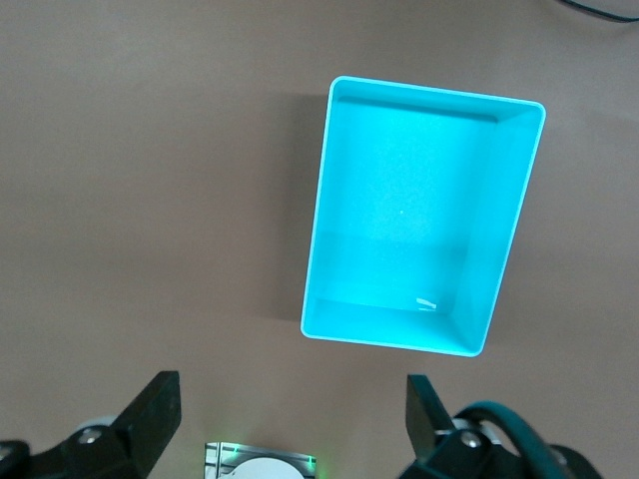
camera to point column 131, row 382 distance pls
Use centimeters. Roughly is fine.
Looking through the camera, point column 131, row 382 is about 65 centimeters away.
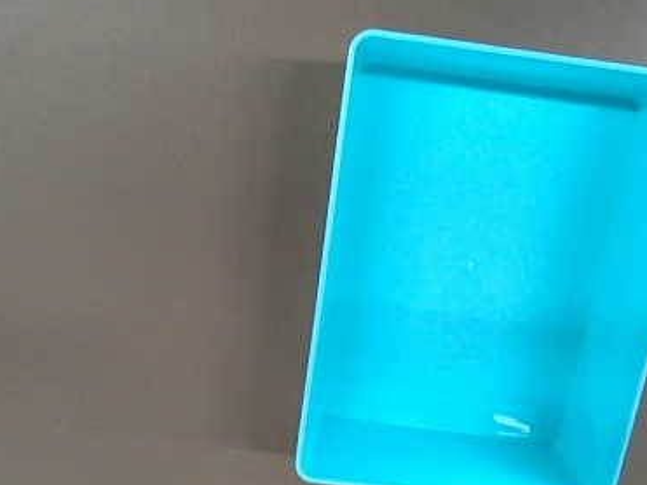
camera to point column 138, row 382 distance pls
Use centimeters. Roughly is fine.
Looking through the camera, point column 138, row 382 is about 59 centimeters away.
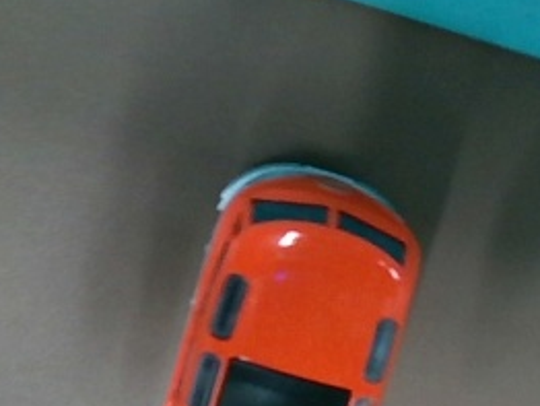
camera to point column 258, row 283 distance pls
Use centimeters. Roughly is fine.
Looking through the camera, point column 258, row 283 is about 17 centimeters away.
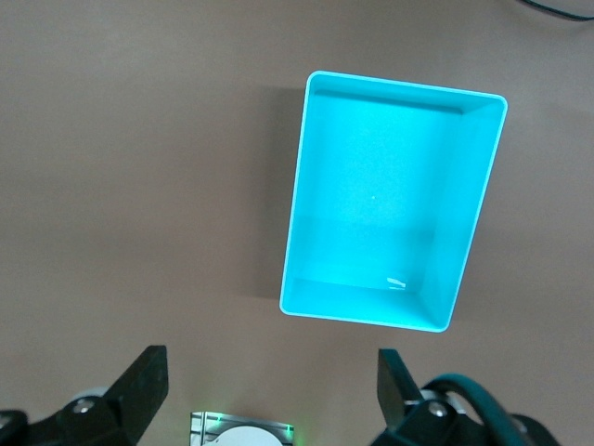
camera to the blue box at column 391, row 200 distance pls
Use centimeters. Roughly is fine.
Looking through the camera, the blue box at column 391, row 200 is about 56 centimeters away.
